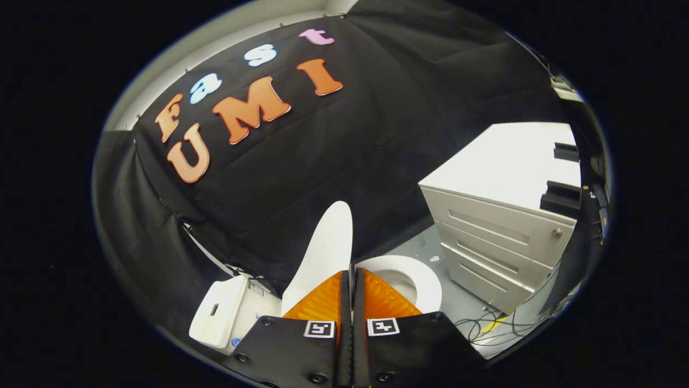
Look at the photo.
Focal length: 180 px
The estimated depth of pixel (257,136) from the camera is 86 centimetres.
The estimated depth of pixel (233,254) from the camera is 108 centimetres.
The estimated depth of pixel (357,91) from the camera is 91 centimetres.
